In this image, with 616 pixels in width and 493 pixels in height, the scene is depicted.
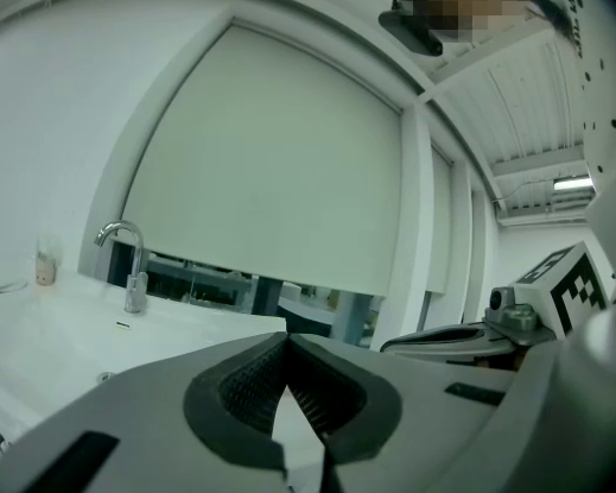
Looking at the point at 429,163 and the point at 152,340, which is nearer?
the point at 152,340

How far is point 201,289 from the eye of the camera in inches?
45.10

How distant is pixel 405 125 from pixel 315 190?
3.802 feet

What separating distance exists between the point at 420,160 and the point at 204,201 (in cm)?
143.1

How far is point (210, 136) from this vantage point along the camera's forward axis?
2.158 ft

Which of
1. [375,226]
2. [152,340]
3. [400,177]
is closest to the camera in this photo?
[152,340]

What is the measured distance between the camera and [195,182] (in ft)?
2.090

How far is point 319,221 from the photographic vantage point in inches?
35.98

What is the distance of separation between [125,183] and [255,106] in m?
0.725

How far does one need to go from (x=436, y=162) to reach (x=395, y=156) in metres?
0.763

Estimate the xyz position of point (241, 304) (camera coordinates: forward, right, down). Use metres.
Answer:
(1.263, -0.500, 0.450)

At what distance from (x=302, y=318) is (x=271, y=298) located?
0.732 metres

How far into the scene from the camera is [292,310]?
4.791ft

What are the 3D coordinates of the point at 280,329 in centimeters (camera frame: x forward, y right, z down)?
(57.6, -8.9, 28.7)

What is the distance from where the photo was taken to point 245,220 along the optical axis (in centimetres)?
74.1

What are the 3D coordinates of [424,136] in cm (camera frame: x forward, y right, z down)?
(122.7, 98.2, -89.3)

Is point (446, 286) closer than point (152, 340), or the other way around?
point (152, 340)

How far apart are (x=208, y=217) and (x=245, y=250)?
21.0 cm

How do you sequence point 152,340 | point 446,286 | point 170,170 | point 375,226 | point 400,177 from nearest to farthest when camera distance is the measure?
1. point 152,340
2. point 170,170
3. point 375,226
4. point 400,177
5. point 446,286

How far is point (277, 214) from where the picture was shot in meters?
0.809

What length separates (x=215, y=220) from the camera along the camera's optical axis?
682mm

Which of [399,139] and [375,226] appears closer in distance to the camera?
[375,226]

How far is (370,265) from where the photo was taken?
1085mm
